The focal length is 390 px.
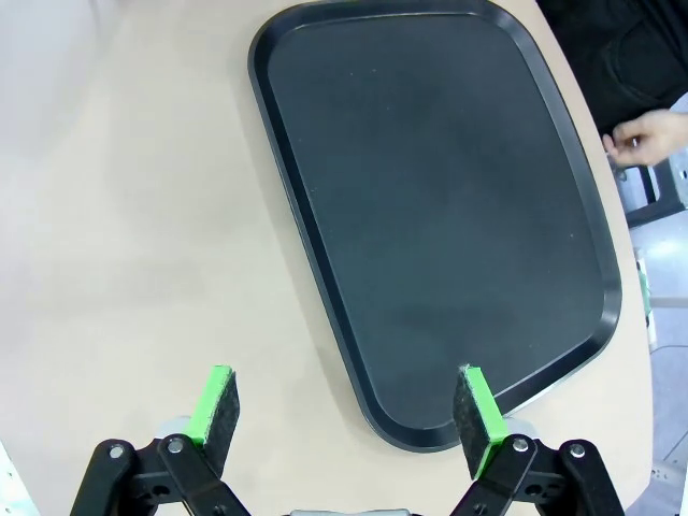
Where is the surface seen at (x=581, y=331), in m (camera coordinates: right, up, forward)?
(0.209, -0.057, 0.297)

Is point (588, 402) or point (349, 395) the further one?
point (588, 402)

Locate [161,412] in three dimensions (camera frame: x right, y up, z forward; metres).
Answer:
(-0.122, -0.096, 0.225)

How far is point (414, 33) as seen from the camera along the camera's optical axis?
0.279 m

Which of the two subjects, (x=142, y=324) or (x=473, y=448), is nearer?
(x=473, y=448)

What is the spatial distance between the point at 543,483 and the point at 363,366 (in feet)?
0.576

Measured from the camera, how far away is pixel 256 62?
240 mm

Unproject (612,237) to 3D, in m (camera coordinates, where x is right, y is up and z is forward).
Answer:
(0.261, 0.029, 0.317)

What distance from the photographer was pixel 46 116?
214 millimetres

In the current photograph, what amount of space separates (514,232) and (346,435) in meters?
0.198

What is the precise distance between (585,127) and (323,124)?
26.8 centimetres

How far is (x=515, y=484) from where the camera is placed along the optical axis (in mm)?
75

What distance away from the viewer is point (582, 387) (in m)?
0.301

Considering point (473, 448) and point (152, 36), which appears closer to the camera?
point (473, 448)

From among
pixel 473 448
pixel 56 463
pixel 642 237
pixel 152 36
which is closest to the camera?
pixel 473 448

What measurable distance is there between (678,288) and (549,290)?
6.550ft

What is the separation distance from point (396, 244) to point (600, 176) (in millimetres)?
237

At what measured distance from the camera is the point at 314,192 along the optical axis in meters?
0.252

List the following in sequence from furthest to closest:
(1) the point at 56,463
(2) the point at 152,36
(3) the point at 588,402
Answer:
(3) the point at 588,402 > (2) the point at 152,36 > (1) the point at 56,463

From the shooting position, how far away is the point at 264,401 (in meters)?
0.241

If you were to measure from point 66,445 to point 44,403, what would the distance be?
3.4 centimetres

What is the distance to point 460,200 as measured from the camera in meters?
0.276

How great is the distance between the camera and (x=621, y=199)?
1.351 m
